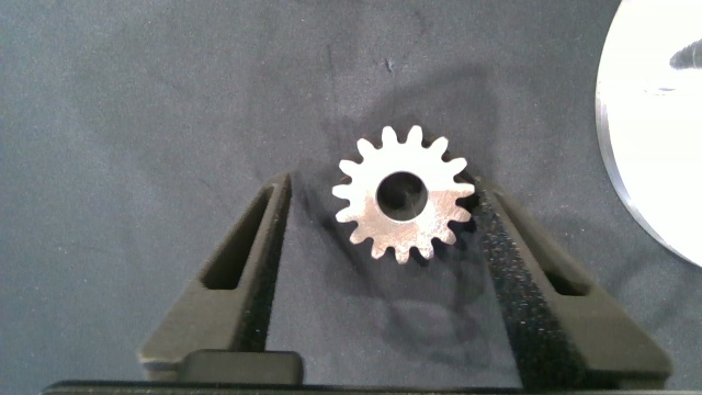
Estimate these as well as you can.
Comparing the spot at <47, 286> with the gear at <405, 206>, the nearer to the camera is the gear at <405, 206>.
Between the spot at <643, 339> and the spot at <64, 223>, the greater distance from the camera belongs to the spot at <64, 223>.
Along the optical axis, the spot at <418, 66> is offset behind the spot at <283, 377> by 6.1 cm.
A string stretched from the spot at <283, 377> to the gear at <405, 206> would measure 8.0 cm.
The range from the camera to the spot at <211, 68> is 12.8 cm.
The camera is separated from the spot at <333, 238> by 13.5 cm.
